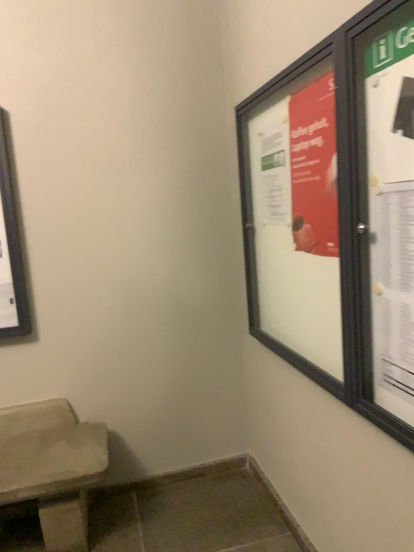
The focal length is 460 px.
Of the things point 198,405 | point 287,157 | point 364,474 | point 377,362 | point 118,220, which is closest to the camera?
point 377,362

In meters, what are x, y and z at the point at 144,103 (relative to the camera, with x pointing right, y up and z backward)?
(-0.32, 0.86, -2.39)

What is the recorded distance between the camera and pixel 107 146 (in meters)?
2.38

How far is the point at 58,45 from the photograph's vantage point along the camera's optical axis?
2266mm

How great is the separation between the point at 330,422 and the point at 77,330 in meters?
1.38

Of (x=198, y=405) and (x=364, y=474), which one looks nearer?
(x=364, y=474)

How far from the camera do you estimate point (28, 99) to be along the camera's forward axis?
7.42 feet

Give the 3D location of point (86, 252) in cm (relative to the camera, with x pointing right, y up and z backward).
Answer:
(-63, 9, -241)

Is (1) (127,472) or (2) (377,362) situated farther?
(1) (127,472)

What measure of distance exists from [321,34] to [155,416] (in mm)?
2037

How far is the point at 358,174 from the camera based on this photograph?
1309 mm

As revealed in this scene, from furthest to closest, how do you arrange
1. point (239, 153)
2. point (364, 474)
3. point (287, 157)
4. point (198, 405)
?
point (198, 405)
point (239, 153)
point (287, 157)
point (364, 474)

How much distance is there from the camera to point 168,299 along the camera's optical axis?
2.54 m

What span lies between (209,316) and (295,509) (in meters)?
1.04

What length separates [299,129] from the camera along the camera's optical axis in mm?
1702

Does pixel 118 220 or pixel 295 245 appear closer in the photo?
pixel 295 245

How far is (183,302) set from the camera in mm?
2564

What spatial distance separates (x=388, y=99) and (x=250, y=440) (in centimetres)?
213

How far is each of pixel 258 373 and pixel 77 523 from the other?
112 centimetres

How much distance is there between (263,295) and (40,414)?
1.29m

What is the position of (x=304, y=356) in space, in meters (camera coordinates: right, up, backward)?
(0.40, -0.35, -1.88)

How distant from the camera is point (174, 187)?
97.8 inches

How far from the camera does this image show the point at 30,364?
7.89 feet
